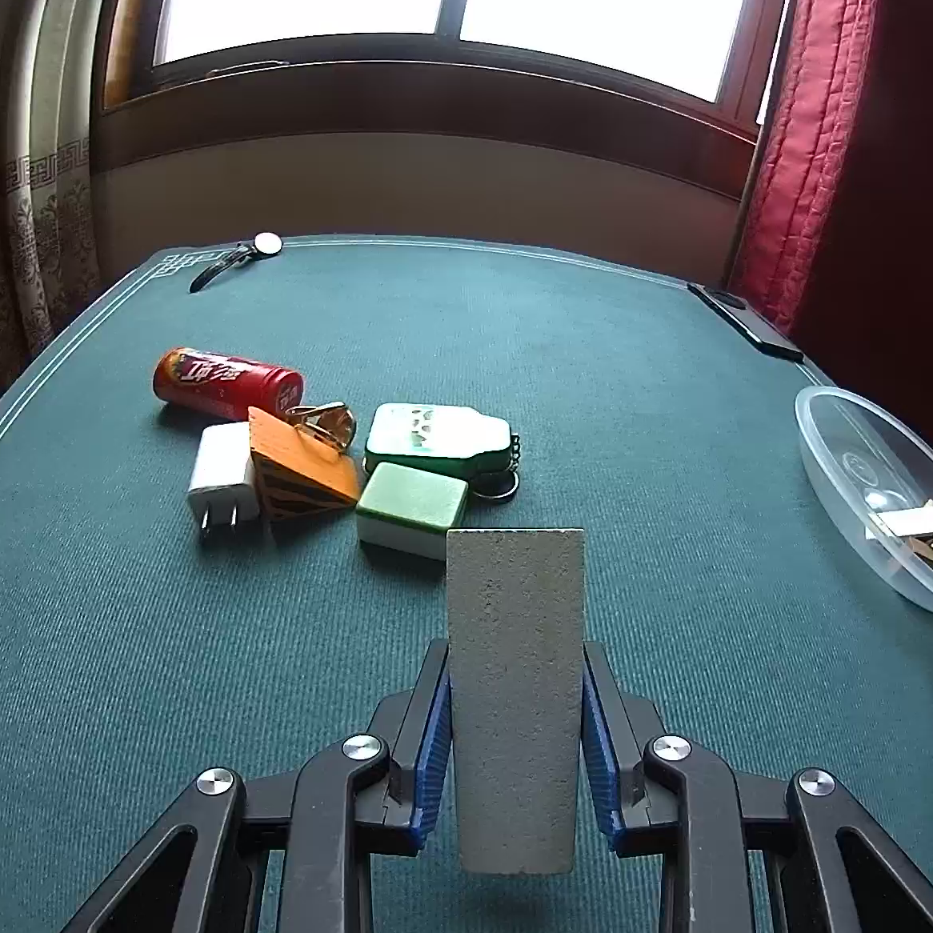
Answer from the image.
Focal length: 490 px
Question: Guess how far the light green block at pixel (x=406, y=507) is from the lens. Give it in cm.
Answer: 18.2

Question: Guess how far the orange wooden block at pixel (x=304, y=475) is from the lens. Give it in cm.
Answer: 17.8

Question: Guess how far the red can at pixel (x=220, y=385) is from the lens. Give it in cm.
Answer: 20.8

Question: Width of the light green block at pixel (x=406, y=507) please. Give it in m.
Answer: 0.039

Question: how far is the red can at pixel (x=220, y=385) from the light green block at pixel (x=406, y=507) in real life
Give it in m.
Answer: 0.125

